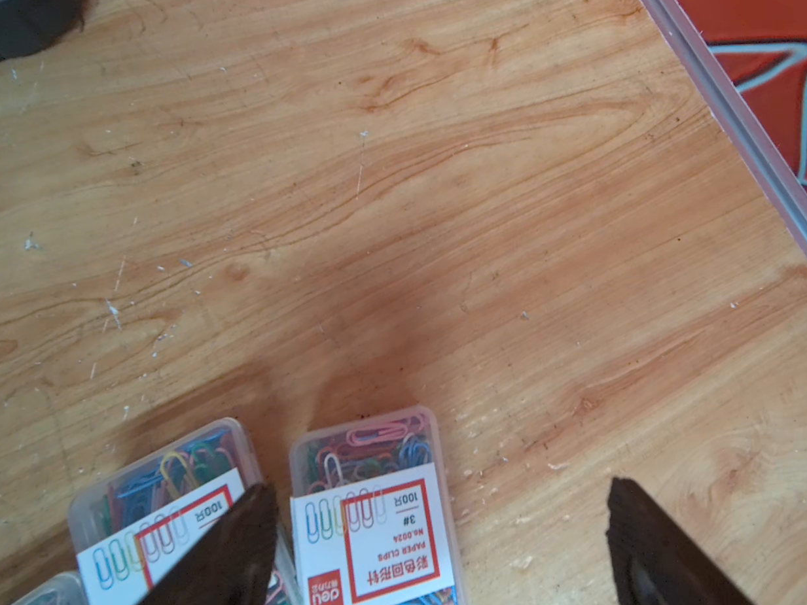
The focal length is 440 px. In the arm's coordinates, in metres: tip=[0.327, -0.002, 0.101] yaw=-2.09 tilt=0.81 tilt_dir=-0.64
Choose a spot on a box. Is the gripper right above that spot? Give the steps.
Box: pixel (373, 520)
Spot straight below the gripper: (426, 476)
Offset right in the image ≈ -0.017 m
Offset up in the image ≈ -0.012 m
Image right, in the arm's axes = (cos(yaw), sin(yaw)) = (cos(-2.09), sin(-2.09)) = (-0.496, -0.868)
Image up, in the arm's axes = (-sin(yaw), cos(yaw)) = (0.868, -0.496)
Move = offset right × image right + offset up × image up = -0.017 × (-0.496, -0.868) + (-0.012) × (0.868, -0.496) = (-0.002, 0.021) m
New position = tip + move = (0.327, -0.002) + (-0.002, 0.021) = (0.325, 0.019) m
Distance to move = √((-0.002)² + 0.021²) = 0.021 m
Lined up (within 0.02 m)? 0.021 ≥ 0.02, so no
